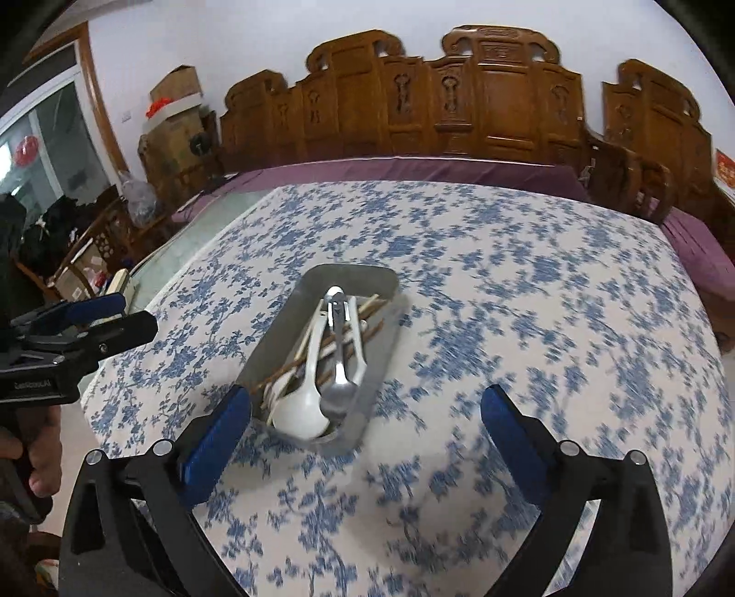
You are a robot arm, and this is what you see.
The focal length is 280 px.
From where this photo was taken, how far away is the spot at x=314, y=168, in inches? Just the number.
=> 48.2
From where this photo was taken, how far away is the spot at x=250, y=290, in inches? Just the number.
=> 17.3
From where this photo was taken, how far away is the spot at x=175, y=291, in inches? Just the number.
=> 19.3
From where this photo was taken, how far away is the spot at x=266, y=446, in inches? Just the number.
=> 9.9
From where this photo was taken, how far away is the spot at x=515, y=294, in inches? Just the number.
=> 13.0
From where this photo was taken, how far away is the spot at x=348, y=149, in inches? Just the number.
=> 49.5
